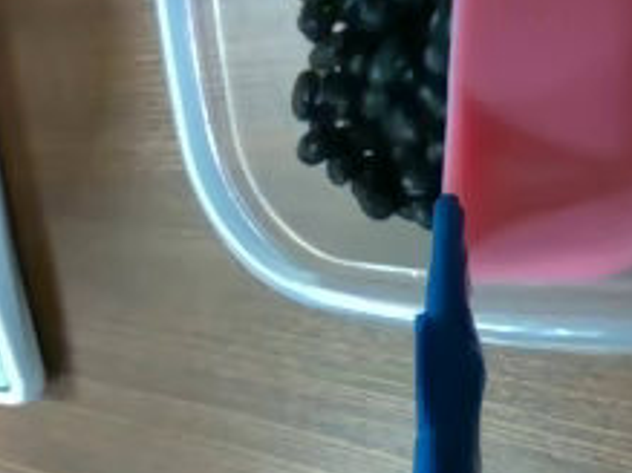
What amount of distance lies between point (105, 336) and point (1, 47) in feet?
0.37

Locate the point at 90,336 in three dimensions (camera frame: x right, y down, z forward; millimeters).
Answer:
(-84, 38, 370)

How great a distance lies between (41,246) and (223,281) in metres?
0.10

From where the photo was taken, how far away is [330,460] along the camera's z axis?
11.93 inches

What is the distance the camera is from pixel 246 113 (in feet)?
0.68

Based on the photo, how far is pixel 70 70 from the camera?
1.129 ft

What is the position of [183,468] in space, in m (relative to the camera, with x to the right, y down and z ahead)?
(-0.047, 0.086, 0.352)

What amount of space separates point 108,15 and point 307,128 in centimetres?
14.1

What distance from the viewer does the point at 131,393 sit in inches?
14.29

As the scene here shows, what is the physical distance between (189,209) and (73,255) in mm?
68

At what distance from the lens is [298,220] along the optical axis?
0.20 m

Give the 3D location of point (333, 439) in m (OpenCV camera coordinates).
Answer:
(0.007, 0.065, 0.300)

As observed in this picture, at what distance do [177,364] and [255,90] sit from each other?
0.516 ft

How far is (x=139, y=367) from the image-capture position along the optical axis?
35.6 cm

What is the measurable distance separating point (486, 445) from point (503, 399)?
1.6 centimetres

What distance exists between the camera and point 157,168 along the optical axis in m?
0.33

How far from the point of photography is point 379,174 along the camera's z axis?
20.1 cm

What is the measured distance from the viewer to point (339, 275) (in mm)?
192
